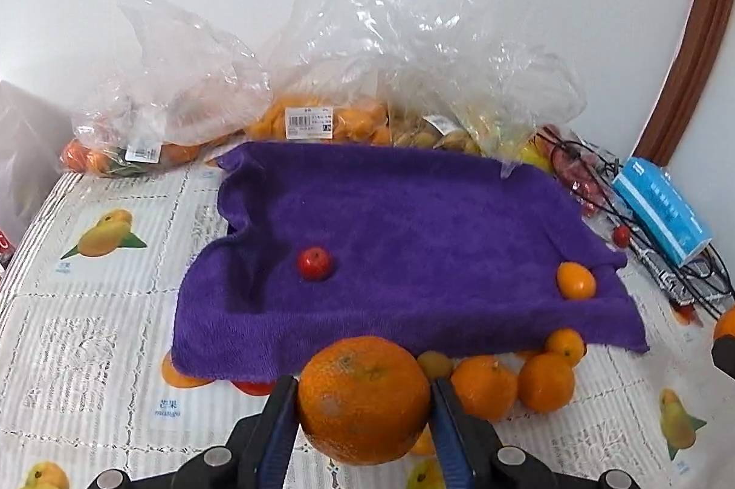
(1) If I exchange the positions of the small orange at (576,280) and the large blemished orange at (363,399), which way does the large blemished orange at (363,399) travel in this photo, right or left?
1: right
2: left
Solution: 1: right
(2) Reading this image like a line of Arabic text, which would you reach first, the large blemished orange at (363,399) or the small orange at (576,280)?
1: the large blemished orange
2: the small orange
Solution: 2: the small orange
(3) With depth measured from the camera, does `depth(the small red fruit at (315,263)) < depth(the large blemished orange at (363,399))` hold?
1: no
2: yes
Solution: 1: no
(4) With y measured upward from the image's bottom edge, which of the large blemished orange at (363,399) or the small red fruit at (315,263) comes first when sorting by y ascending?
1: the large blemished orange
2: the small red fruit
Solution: 1: the large blemished orange
